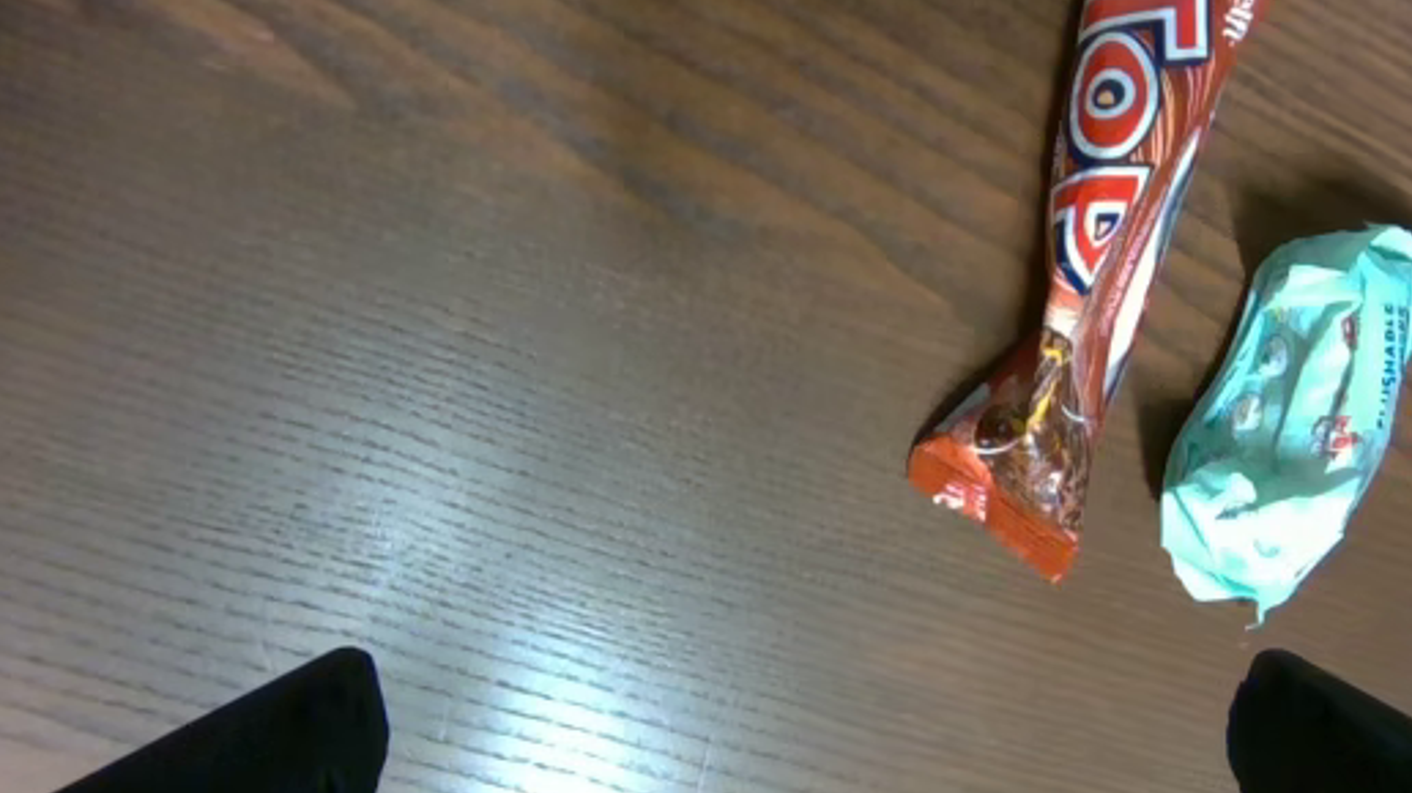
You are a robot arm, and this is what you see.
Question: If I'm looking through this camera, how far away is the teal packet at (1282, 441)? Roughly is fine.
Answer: 24 centimeters

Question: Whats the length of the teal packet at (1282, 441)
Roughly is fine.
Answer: 11 centimeters

